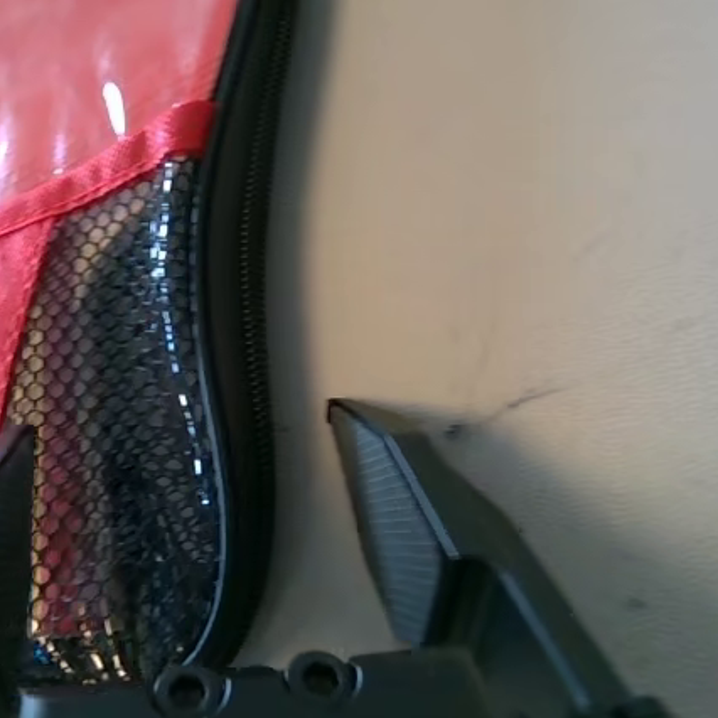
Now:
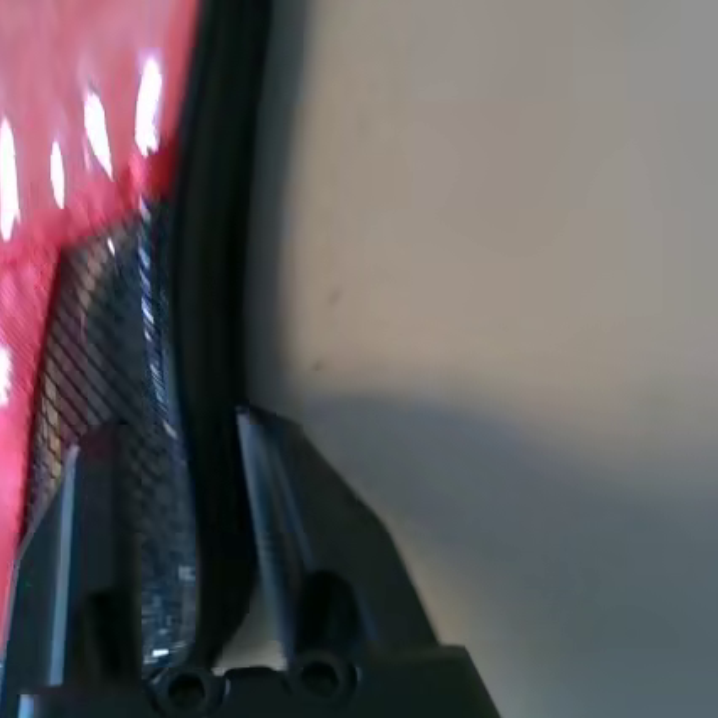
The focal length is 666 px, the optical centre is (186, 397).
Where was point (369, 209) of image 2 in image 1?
[439, 71]
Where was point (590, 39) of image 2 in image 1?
out of view
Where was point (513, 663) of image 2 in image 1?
[670, 614]
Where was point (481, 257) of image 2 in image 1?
[591, 97]
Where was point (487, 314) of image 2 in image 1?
[605, 162]
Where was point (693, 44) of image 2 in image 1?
out of view
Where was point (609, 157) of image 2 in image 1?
out of view
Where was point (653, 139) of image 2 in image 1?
out of view
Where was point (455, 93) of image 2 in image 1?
out of view
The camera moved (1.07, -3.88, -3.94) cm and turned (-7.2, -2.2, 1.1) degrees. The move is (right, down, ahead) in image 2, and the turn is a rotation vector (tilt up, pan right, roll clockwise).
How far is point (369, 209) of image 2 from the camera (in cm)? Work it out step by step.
Same point in image 1: (439, 71)
Lens distortion: small
Corrected for the turn = (439, 71) rotated by (7.2, 2.2, -1.1) degrees = (481, -52)
Disparity in y = -52 - 209 = -261 px
Pixels from centre = -52 - 397 = -449 px
Depth = (focal length * move down - pixels from centre * move ahead) / disparity = (666 * (-3.88) - (-449) * (-3.94)) / (-261) = (-2584.08 - 1769.06) / (-261) = -4353.14 / (-261) = 16.7 cm
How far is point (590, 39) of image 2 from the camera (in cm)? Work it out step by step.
Same point in image 1: out of view, so can't triangulate
Depth: about 13.4 cm
